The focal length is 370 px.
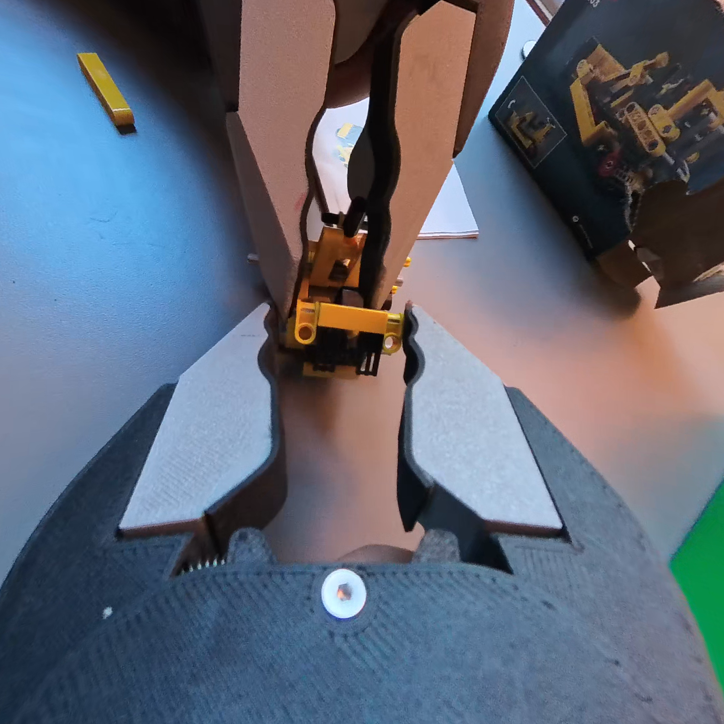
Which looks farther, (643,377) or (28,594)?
(643,377)

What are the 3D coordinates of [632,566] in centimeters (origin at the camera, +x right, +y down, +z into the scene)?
(4.1, 3.1, 6.1)

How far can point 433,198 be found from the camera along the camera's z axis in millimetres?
125

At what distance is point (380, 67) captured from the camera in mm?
113

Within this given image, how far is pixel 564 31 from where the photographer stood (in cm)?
21.9

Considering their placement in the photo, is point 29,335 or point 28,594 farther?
point 29,335

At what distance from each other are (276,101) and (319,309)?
62 millimetres

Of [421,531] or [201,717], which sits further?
[421,531]

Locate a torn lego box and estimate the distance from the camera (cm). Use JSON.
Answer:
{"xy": [638, 117], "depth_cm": 21.3}

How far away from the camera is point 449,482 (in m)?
0.072

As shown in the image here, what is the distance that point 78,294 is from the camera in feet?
0.437

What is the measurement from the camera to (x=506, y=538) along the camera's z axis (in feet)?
0.211

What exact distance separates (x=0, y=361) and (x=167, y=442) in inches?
3.73

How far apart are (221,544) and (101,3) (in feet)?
0.882

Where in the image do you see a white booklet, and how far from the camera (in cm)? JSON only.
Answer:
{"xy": [449, 206], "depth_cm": 23.3}

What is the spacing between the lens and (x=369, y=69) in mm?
138

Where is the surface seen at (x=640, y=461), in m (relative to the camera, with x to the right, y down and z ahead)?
(0.163, 0.058, 0.232)

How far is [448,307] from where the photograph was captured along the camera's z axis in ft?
0.685

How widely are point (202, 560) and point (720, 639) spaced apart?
207 millimetres

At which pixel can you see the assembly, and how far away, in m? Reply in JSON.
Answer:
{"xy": [330, 268], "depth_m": 0.145}
